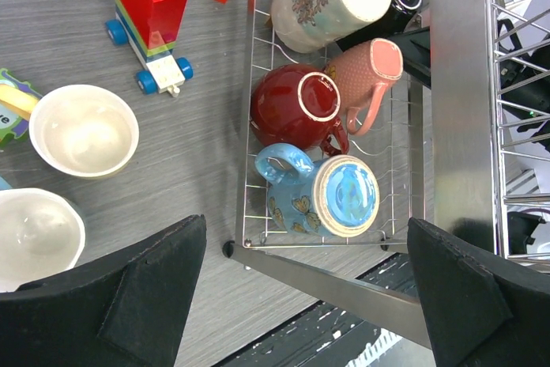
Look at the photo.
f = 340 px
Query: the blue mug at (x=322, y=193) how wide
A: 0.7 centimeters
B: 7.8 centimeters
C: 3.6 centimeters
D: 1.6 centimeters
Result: B
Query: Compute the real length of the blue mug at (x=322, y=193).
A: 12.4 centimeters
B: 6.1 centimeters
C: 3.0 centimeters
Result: A
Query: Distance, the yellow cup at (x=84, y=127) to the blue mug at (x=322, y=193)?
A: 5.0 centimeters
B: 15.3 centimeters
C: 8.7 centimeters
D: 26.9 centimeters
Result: D
